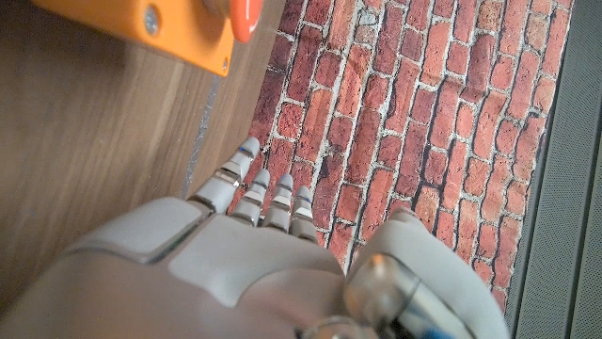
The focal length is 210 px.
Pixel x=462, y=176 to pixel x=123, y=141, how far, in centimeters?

72.4

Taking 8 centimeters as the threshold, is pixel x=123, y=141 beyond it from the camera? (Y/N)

Y

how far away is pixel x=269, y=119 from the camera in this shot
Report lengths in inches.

21.2

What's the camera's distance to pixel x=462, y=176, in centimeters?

59.0

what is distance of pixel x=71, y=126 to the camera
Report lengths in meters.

0.110

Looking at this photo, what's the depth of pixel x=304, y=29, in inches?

21.8

